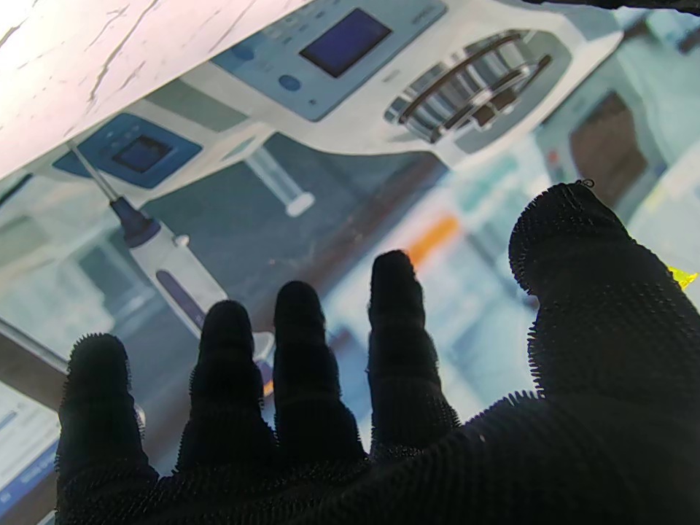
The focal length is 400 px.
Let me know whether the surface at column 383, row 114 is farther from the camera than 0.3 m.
yes
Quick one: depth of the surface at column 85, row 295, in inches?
16.3 in from the camera.
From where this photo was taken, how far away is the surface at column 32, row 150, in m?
0.250 m or so.
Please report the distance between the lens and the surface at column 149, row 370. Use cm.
Its depth is about 41.6 cm.
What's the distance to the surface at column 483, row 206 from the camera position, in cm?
The surface at column 483, row 206 sits about 58.9 cm away.
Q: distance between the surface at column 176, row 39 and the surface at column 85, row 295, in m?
Around 0.299 m, point to point.
